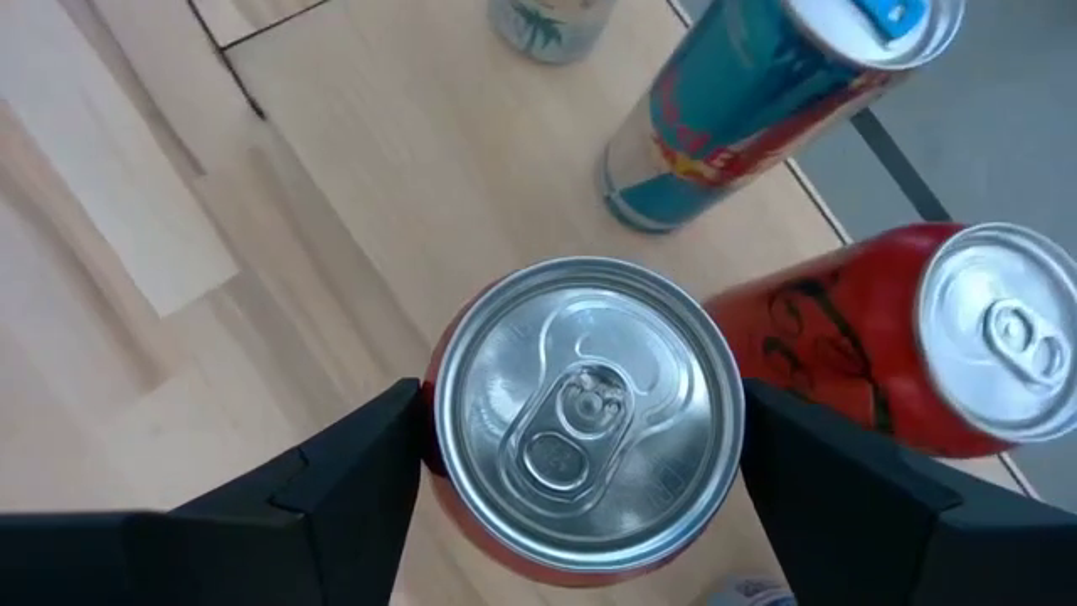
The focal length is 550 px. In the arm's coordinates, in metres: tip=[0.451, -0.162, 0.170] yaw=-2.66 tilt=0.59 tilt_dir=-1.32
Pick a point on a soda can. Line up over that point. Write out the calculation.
Soda can: at (581, 388)
Where the gripper would land: (586, 399)
Error right in the image ≈ -0.004 m
Error up in the image ≈ 0.002 m
Image right, in the arm's axes = (cos(yaw), sin(yaw)) = (cos(-2.66), sin(-2.66)) = (-0.886, -0.463)
Image up, in the arm's axes = (-sin(yaw), cos(yaw)) = (0.463, -0.886)
Move = error right * image right + error up * image up = -0.004 * (-0.886, -0.463) + 0.002 * (0.463, -0.886) = (0.004, 0.000) m
Goal = tip + move = (0.451, -0.162) + (0.004, 0.000) = (0.455, -0.162) m
Distance to move = sqrt(0.004^2 + 0.000^2) = 0.004 m
Lined up before moving (within 0.02 m)? 0.004 < 0.02, so yes
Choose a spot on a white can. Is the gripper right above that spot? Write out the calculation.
White can: at (551, 27)
Where the gripper would land: (586, 399)
Error right in the image ≈ 0.010 m (measured parallel to the ground, though from here the point appears left of the landing spot)
Error up in the image ≈ 0.159 m
Image right, in the arm's axes = (cos(yaw), sin(yaw)) = (cos(-2.66), sin(-2.66)) = (-0.886, -0.463)
Image up, in the arm's axes = (-sin(yaw), cos(yaw)) = (0.463, -0.886)
Move = error right * image right + error up * image up = 0.010 * (-0.886, -0.463) + 0.159 * (0.463, -0.886) = (0.065, -0.146) m
Goal = tip + move = (0.451, -0.162) + (0.065, -0.146) = (0.516, -0.308) m
Distance to move = sqrt(0.065^2 + (-0.146)^2) = 0.160 m
Lined up (within 0.02 m)? 0.160 >= 0.02, so no
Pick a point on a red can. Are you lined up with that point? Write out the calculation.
Red can: at (911, 329)
Where the gripper would land: (586, 399)
Error right in the image ≈ 0.083 m
Error up in the image ≈ 0.018 m
Image right, in the arm's axes = (cos(yaw), sin(yaw)) = (cos(-2.66), sin(-2.66)) = (-0.886, -0.463)
Image up, in the arm's axes = (-sin(yaw), cos(yaw)) = (0.463, -0.886)
Move = error right * image right + error up * image up = 0.083 * (-0.886, -0.463) + 0.018 * (0.463, -0.886) = (-0.065, -0.054) m
Goal = tip + move = (0.451, -0.162) + (-0.065, -0.054) = (0.386, -0.216) m
Distance to move = sqrt((-0.065)^2 + (-0.054)^2) = 0.085 m
Lined up (within 0.02 m)? 0.085 >= 0.02, so no
